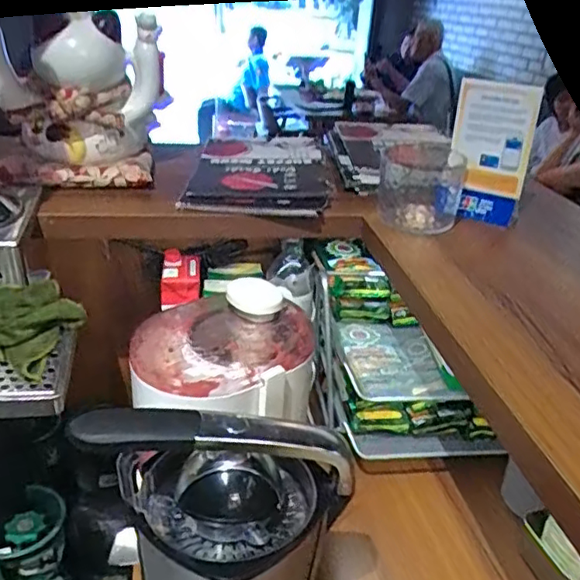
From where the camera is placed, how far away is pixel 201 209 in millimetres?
832

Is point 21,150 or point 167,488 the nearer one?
point 167,488

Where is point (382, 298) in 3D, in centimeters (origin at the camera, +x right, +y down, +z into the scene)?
(14.3, 1.4, 93.8)

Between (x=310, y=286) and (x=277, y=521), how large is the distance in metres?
0.537

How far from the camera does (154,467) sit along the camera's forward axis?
1.802 feet

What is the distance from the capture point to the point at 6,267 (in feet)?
2.416

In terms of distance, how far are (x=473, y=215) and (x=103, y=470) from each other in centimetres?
75.0

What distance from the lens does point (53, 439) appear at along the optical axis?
1095 millimetres

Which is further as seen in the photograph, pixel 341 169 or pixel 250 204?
pixel 341 169

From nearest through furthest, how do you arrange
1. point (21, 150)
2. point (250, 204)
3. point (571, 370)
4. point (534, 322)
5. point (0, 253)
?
1. point (571, 370)
2. point (534, 322)
3. point (0, 253)
4. point (250, 204)
5. point (21, 150)

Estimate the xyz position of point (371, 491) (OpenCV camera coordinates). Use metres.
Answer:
(0.112, 0.278, 0.842)

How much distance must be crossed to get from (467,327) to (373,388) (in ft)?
0.851

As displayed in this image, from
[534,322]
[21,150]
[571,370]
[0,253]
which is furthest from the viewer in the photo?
[21,150]

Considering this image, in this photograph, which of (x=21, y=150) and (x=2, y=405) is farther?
(x=21, y=150)

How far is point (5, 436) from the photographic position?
3.621ft

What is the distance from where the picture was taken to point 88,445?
482mm

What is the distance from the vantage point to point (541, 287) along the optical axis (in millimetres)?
687

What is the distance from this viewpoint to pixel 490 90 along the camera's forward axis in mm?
817

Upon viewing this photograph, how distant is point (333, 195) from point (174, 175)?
0.838 ft

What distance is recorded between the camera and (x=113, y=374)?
3.771ft

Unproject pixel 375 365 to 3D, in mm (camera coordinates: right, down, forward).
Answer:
(119, 105, 848)

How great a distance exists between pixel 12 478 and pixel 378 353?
75.3 centimetres

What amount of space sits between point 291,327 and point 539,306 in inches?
12.21
